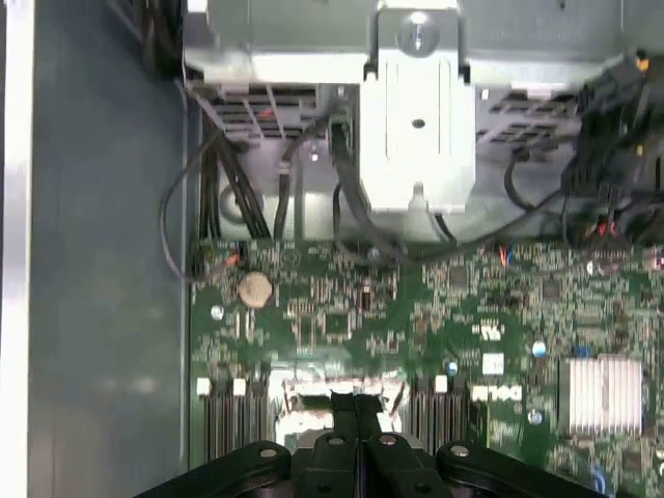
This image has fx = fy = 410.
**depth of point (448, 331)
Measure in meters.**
Depth: 0.254 meters.

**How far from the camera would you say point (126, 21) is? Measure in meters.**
The camera is 0.172 meters from point (126, 21).

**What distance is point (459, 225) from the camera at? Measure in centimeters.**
About 26.7 centimeters from the camera.

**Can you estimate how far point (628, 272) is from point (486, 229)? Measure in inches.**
Somewhere around 3.6 inches.

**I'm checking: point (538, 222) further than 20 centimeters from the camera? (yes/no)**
yes

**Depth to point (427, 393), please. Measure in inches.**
I'd say 9.9 inches.

